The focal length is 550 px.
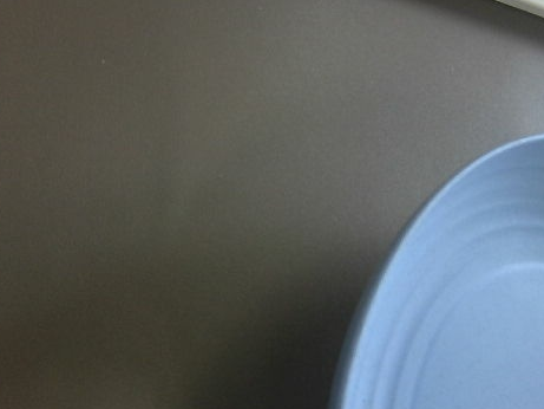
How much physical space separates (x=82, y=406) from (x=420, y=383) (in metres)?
0.11

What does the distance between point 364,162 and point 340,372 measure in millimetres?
102

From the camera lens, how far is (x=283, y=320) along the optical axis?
0.674 feet

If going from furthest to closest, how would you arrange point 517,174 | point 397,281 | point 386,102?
point 386,102, point 517,174, point 397,281

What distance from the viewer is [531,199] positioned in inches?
7.82

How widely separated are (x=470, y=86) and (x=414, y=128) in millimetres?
39

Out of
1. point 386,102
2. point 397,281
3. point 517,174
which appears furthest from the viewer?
point 386,102

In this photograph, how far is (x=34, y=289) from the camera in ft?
0.58

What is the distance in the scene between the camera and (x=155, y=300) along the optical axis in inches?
7.55

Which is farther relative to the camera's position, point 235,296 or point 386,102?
point 386,102

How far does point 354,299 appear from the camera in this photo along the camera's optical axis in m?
0.22

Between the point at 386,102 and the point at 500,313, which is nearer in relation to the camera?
the point at 500,313

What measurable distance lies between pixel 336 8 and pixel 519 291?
0.14m

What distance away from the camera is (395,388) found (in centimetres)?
17.7

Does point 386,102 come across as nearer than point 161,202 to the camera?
No

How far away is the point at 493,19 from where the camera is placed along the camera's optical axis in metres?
0.27

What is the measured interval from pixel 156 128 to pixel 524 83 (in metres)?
0.18

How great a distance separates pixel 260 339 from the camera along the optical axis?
7.93 inches

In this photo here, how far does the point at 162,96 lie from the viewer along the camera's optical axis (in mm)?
202

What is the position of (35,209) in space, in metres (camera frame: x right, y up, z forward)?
(-0.077, -0.002, 0.182)

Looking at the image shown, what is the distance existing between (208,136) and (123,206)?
41 millimetres

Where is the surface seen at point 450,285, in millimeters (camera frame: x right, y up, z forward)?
(62, -28, 189)

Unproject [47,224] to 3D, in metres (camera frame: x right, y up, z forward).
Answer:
(-0.074, -0.006, 0.182)
